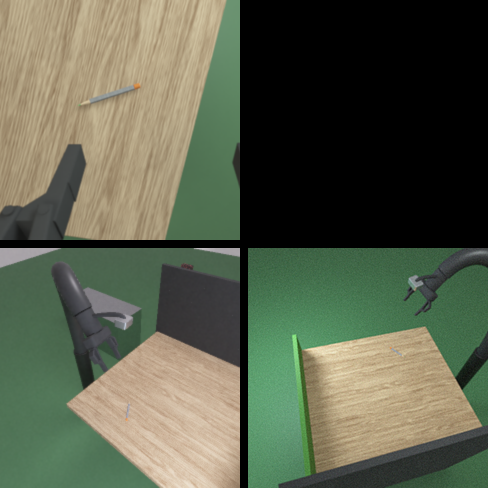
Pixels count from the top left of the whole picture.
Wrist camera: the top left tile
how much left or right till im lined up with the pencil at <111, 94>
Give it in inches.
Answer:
left: 2.9 inches
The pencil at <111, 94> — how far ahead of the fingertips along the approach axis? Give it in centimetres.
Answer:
25.0 centimetres
